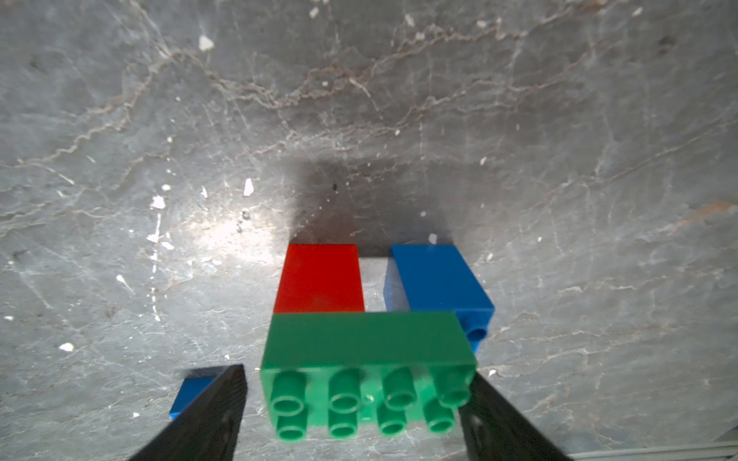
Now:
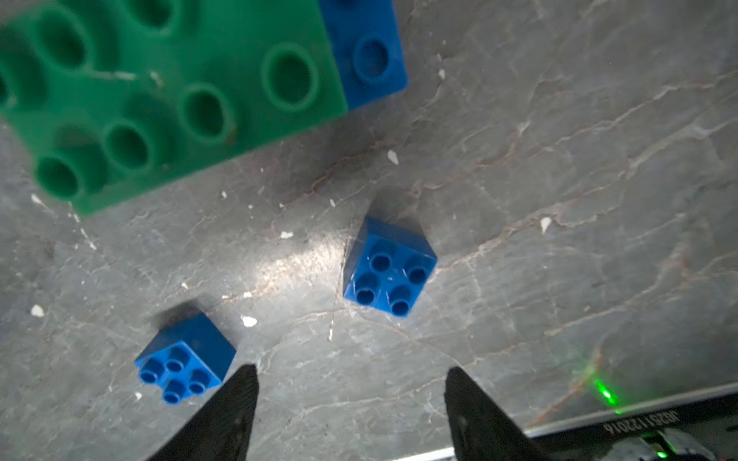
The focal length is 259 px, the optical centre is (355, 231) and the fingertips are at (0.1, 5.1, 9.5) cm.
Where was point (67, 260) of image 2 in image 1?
[125, 321]
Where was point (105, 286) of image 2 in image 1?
[151, 344]
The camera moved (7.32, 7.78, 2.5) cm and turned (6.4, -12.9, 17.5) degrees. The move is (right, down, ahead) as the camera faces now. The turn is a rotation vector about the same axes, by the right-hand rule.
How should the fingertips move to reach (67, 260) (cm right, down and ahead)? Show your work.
Match in image 1: (125, 321)
Lens distortion: small
With the camera's turn undone = (125, 321) rotated by (-6.4, 12.9, -17.5) degrees = (240, 391)
Parallax in x = 240 - 67 = 173 px
Pixels from centre = 240 - 355 = -115 px
Depth = (focal length * move right - pixels from centre * move ahead) / parallax = (259 * 7.32 - (-115) * 2.5) / 173 = (1895.88 - (-287.5)) / 173 = 2183.38 / 173 = 12.6 cm
Right of the camera = (x - centre x) * depth / focal length = (67 - 355) * 12.6 / 259 = -14.0 cm
Down from the camera = (y - centre y) * depth / focal length = (260 - 231) * 12.6 / 259 = 1.4 cm
From the fingertips = (right, down, depth) - fingertips = (-14.0, 1.4, 12.6) - (0.1, 5.1, 9.5) = (-14.1, -3.7, 3.1) cm
Between the fingers? no
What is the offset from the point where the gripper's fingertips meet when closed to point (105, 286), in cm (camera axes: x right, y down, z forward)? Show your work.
Match in image 1: (151, 344)
Lens distortion: small
With the camera's turn undone = (151, 344) rotated by (-6.4, 12.9, -17.5) degrees = (265, 409)
Parallax in x = 265 - 105 = 160 px
Pixels from centre = 265 - 355 = -90 px
Depth = (focal length * move right - pixels from centre * move ahead) / parallax = (259 * 7.32 - (-90) * 2.5) / 160 = (1895.88 - (-225)) / 160 = 2120.88 / 160 = 13.3 cm
Right of the camera ~ -12.9 cm
Down from the camera ~ 2.6 cm
From the fingertips = (right, down, depth) - fingertips = (-12.9, 2.6, 13.3) - (0.1, 5.1, 9.5) = (-13.0, -2.5, 3.8) cm
Between the fingers? no
